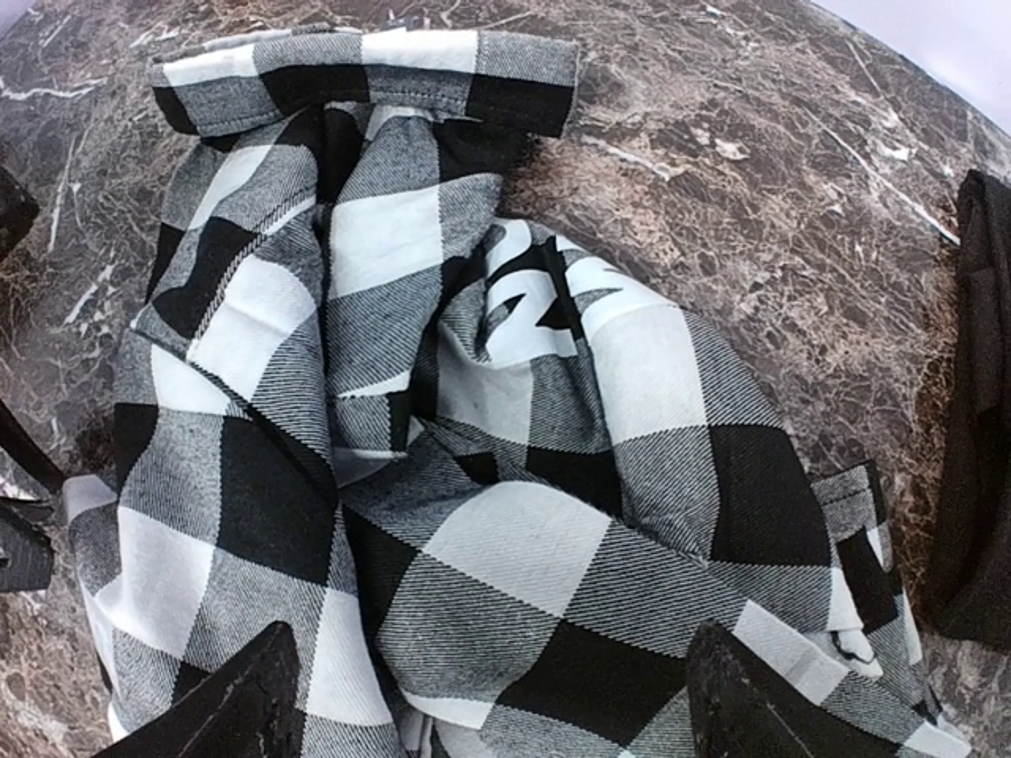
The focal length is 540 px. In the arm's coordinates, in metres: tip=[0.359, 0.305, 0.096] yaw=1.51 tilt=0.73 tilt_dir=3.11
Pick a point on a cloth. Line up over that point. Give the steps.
Cloth: at (338, 275)
Spot straight below the gripper: (496, 629)
Error right in the picture ≈ -0.051 m
Error up in the picture ≈ 0.105 m
Picture right, in the arm's axes = (cos(yaw), sin(yaw)) = (cos(1.51), sin(1.51)) = (0.061, 0.998)
Picture up, in the arm's axes = (-sin(yaw), cos(yaw)) = (-0.998, 0.061)
Move = error right × picture right + error up × picture up = -0.051 × (0.061, 0.998) + 0.105 × (-0.998, 0.061) = (-0.108, -0.044) m
Goal = tip + move = (0.359, 0.305) + (-0.108, -0.044) = (0.251, 0.261) m
Length of the move = √((-0.108)² + (-0.044)²) = 0.117 m
Already lined up (within 0.02 m)? 0.117 ≥ 0.02, so no
